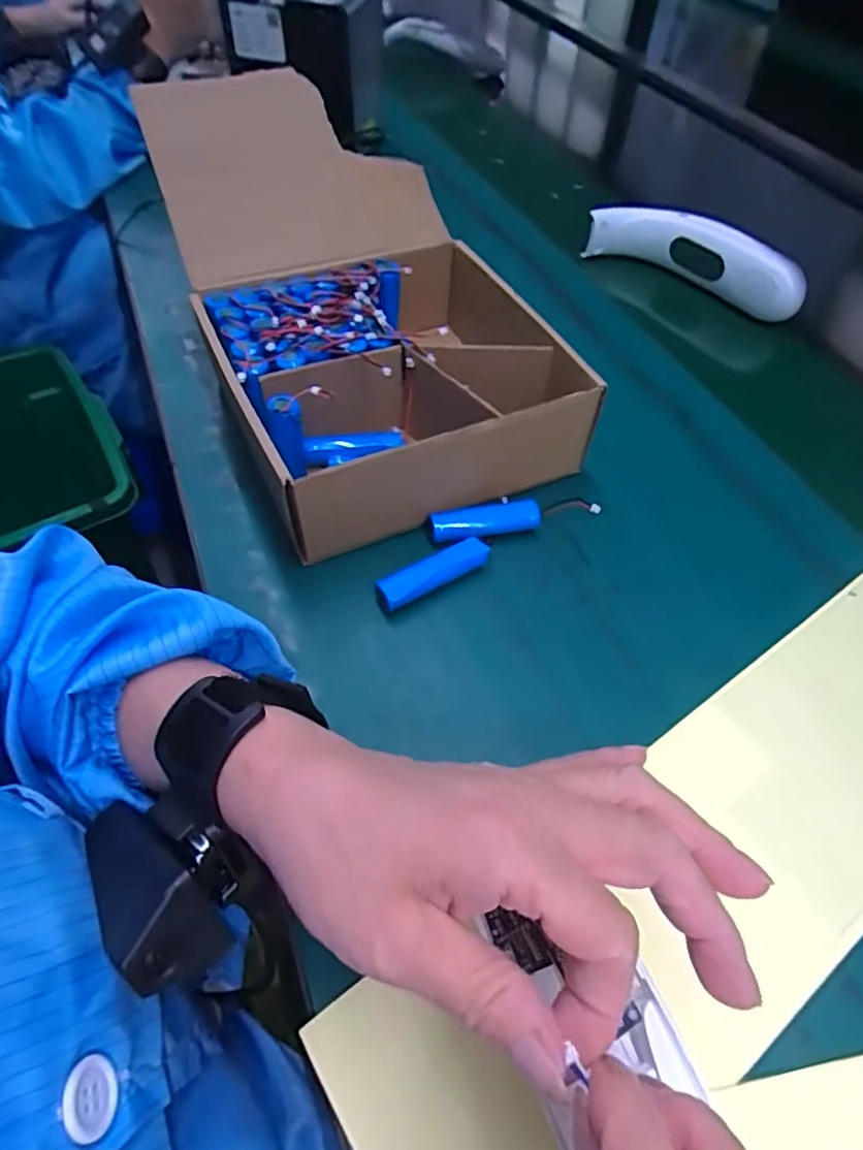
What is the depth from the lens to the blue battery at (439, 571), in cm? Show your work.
Edge pixels: (378, 602), (489, 546)
Real size across the line of sight ≈ 7.1 cm
Size in the image = √((489 - 378)² + (602 - 546)²) = 124 px
Focal length ≈ 630 px
Depth = focal length × real size / size in the image = 630 × 7.1 / 124 = 36.1 cm
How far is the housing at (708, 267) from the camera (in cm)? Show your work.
Edge pixels: (590, 218), (805, 295)
Real size across the line of sight ≈ 20.8 cm
Size in the image = √((805 - 590)² + (295 - 218)²) = 228 px
Depth = focal length × real size / size in the image = 630 × 20.8 / 228 = 57.5 cm
